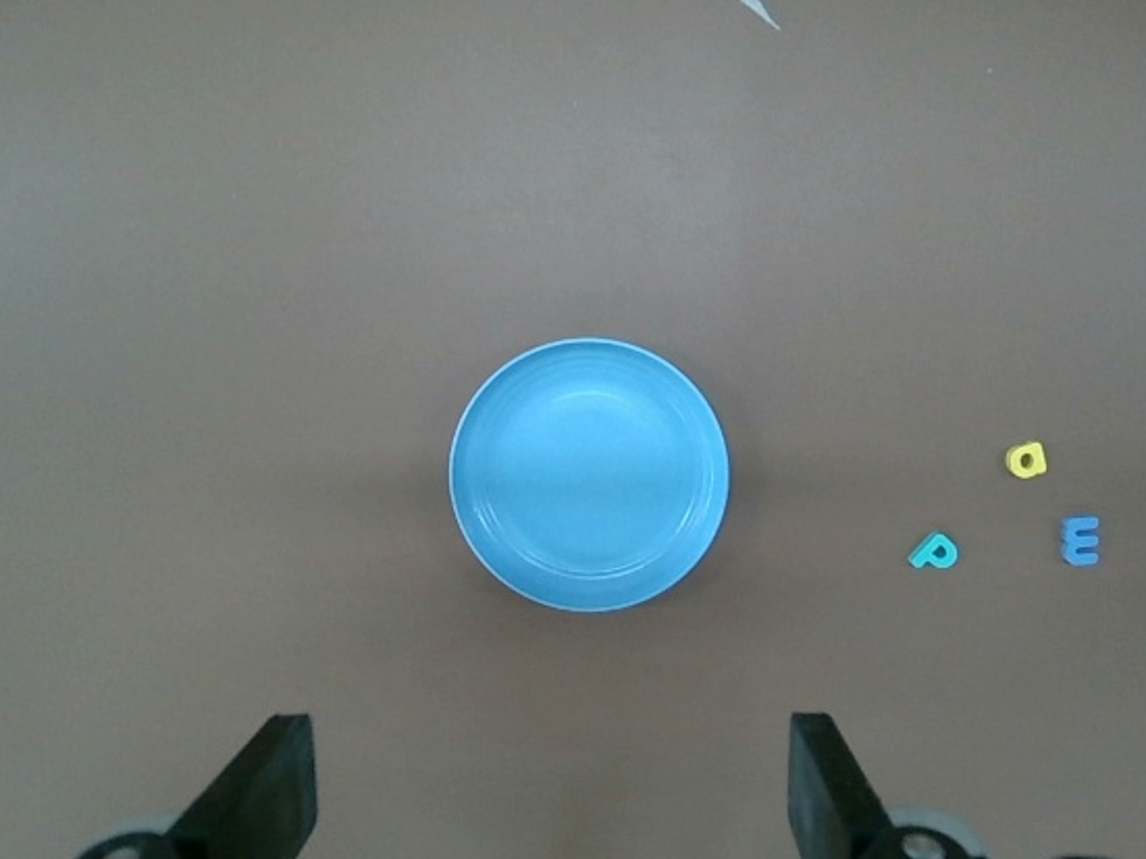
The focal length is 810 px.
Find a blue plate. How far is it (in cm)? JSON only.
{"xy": [587, 448], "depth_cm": 58.7}
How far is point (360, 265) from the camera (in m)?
0.573
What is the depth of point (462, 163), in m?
0.562
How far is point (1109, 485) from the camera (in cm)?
59.1
